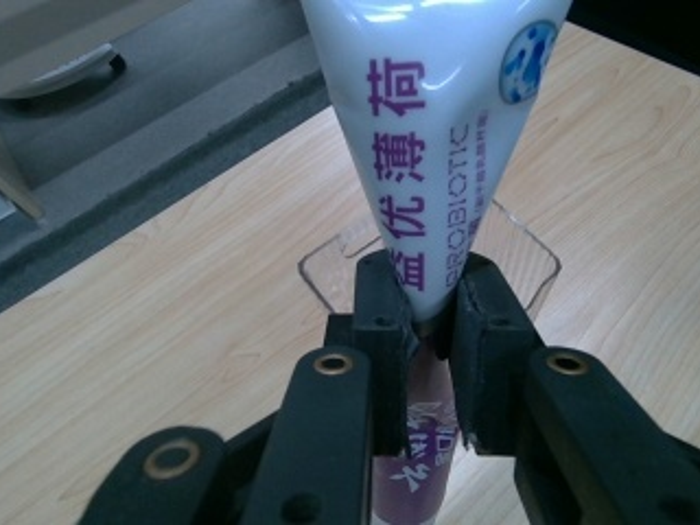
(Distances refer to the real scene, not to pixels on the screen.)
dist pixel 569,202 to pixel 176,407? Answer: 34.8 cm
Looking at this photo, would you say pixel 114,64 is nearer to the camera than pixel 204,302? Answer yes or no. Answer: no
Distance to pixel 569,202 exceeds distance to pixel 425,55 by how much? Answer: 33.3 cm
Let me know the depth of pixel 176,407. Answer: 34.2 cm
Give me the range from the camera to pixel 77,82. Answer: 172.1 cm
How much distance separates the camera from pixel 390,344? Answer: 7.7 cm
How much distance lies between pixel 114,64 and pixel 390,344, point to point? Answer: 197.4 cm
